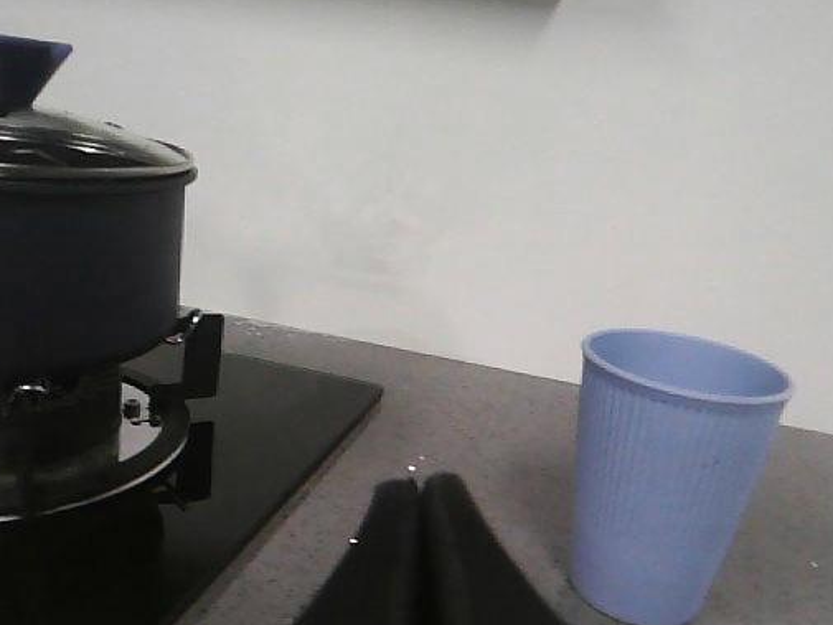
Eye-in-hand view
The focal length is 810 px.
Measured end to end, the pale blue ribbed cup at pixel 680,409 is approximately 12.1 centimeters.
